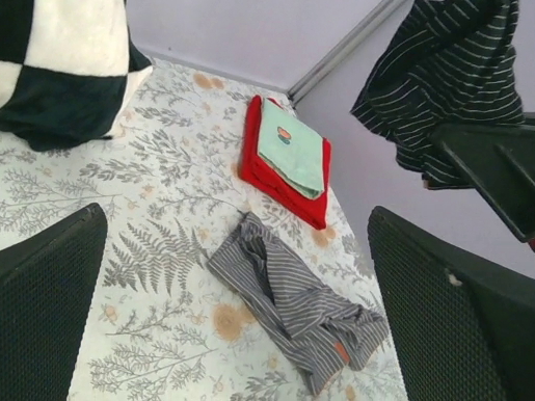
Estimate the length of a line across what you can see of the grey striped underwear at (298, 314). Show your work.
Actual size ~ 27.0 cm
Opposite edges: (219, 248), (363, 368)
Size in the image = sqrt((363 - 219)**2 + (368 - 248)**2) = 187 px
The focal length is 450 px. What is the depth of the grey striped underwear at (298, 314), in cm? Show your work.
Depth = focal length * actual size / size in the image = 450 * 27.0 / 187 = 65.0 cm
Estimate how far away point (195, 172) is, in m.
0.679
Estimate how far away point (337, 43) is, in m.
0.987
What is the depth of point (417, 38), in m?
0.235
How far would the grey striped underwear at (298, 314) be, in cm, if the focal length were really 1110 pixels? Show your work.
Depth = focal length * actual size / size in the image = 1110 * 27.0 / 187 = 160.3 cm
